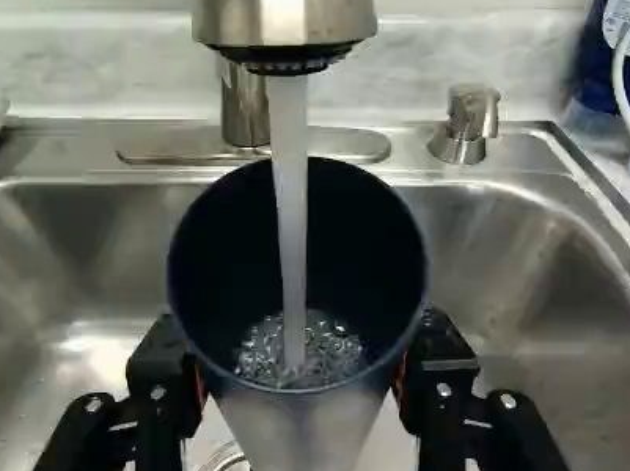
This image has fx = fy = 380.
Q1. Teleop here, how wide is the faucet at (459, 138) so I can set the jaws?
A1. about 44 mm

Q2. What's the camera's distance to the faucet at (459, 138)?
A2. about 342 mm

